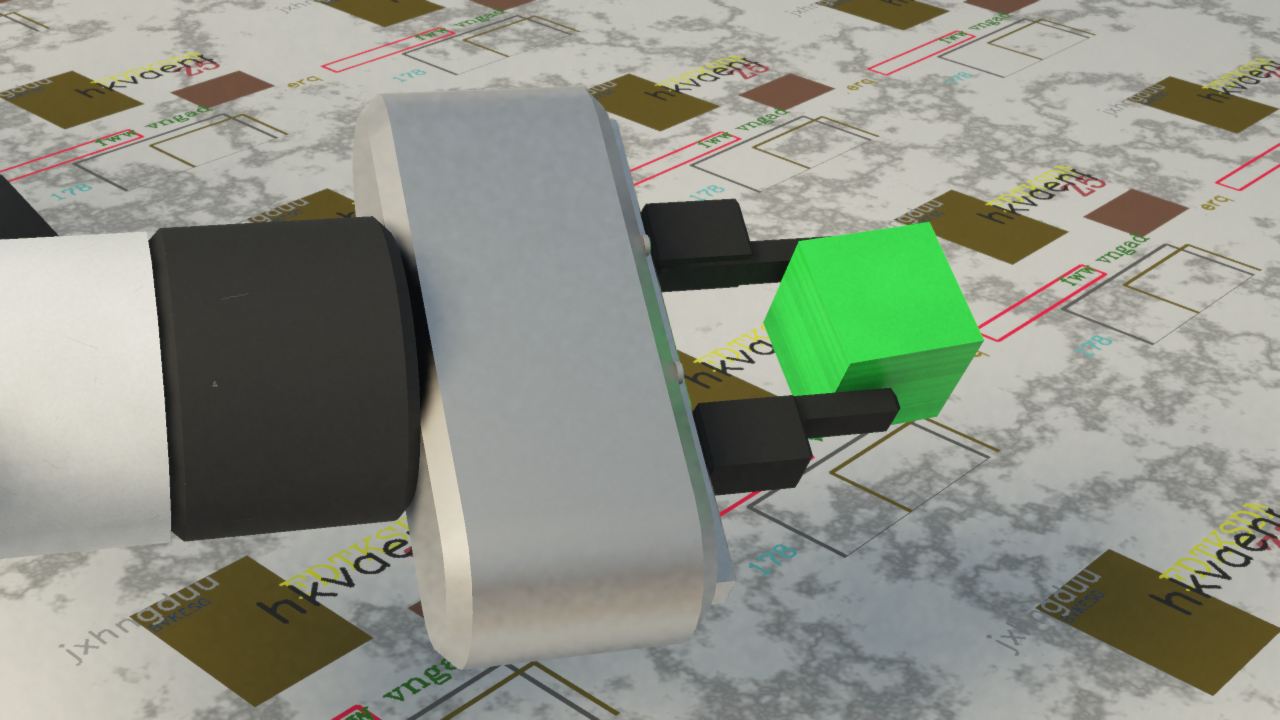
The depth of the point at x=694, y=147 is 91.2 cm.
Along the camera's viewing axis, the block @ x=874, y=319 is 44.2 cm out.
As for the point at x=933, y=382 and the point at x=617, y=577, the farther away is the point at x=933, y=382.
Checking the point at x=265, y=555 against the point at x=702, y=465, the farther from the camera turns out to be the point at x=265, y=555.
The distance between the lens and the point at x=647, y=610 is 40.0 cm.
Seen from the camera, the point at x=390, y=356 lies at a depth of 39.7 cm.
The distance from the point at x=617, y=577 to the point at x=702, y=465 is 4.2 cm.
